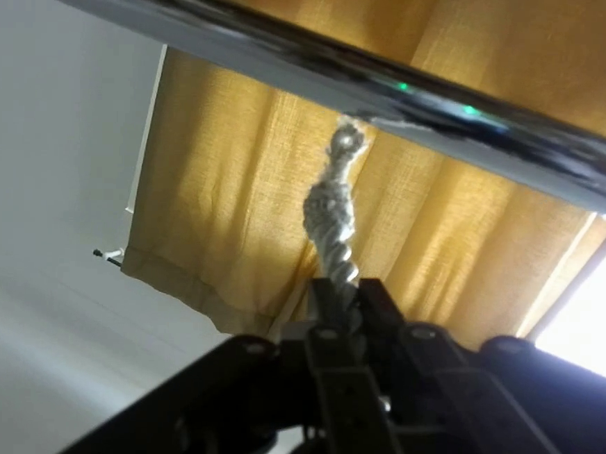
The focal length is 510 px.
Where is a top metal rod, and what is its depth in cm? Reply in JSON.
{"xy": [497, 117], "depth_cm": 18.1}
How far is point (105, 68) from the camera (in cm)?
133.1
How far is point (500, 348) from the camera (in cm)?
11.9
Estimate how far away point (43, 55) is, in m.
1.386
